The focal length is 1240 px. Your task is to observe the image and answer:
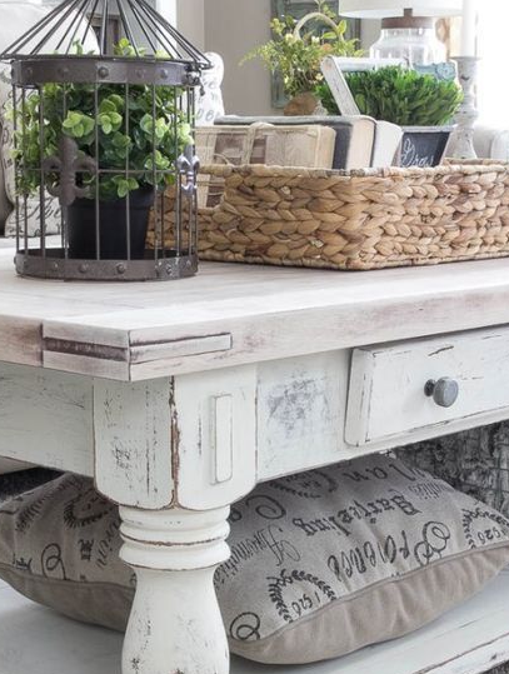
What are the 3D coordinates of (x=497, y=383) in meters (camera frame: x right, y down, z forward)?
(0.22, 0.04, 1.11)

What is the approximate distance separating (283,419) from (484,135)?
207 centimetres

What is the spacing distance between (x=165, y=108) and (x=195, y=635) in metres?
0.47

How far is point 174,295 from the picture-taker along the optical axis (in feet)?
3.32

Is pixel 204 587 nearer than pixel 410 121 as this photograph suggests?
Yes

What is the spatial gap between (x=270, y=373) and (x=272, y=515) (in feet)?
1.05

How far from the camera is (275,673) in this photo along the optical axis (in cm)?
114

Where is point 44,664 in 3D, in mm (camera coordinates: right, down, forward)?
(-194, 302, 1151)

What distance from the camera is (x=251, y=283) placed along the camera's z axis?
3.64 ft

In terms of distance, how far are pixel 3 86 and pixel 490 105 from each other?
1963 millimetres

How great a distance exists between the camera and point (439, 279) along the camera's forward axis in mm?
1143

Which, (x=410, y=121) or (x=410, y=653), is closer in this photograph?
(x=410, y=653)

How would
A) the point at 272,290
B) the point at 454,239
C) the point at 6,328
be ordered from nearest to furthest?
1. the point at 6,328
2. the point at 272,290
3. the point at 454,239

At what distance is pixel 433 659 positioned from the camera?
46.6 inches

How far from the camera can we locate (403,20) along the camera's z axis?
2.37m

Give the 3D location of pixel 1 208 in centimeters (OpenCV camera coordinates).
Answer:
(-51, -26, 252)

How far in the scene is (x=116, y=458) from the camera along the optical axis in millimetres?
892

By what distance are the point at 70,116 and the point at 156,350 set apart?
0.32 meters

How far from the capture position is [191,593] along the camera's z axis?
0.91 meters

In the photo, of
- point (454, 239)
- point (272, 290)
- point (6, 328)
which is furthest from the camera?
point (454, 239)

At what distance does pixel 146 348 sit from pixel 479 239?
0.60 meters

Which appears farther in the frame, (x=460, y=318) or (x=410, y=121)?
(x=410, y=121)

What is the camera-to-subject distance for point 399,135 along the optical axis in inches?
52.5
